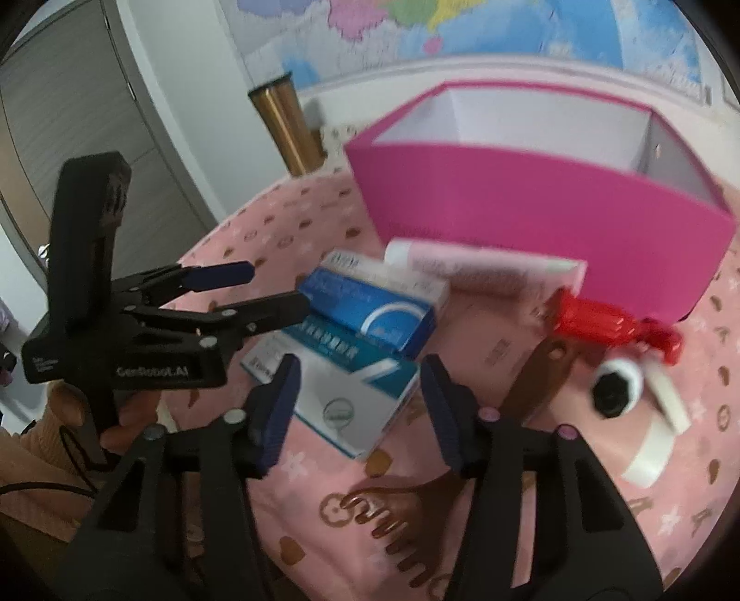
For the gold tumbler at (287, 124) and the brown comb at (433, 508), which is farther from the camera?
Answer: The gold tumbler
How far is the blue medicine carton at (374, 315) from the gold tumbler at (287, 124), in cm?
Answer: 40.7 cm
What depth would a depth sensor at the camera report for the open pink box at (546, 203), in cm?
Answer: 13.4 cm
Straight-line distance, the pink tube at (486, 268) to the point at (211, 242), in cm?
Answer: 39.7 cm
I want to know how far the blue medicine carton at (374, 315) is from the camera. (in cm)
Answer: 18.2 cm
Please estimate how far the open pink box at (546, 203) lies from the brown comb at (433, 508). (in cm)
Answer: 17.7 cm
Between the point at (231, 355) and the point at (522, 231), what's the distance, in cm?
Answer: 17.9 cm
